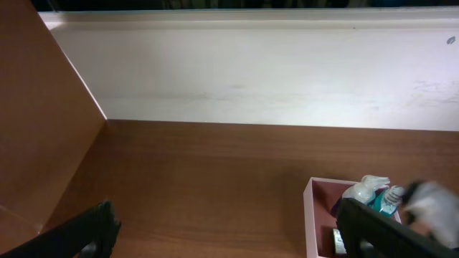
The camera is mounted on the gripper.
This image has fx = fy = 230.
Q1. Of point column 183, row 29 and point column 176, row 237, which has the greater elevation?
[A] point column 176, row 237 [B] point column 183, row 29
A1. [B] point column 183, row 29

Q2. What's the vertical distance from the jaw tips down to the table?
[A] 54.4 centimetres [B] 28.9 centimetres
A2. [A] 54.4 centimetres

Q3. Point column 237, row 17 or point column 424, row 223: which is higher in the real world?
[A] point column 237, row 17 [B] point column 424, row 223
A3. [A] point column 237, row 17

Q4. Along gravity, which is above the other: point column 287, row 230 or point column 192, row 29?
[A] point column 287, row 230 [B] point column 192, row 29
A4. [B] point column 192, row 29

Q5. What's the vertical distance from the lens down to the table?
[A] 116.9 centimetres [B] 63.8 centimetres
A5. [B] 63.8 centimetres

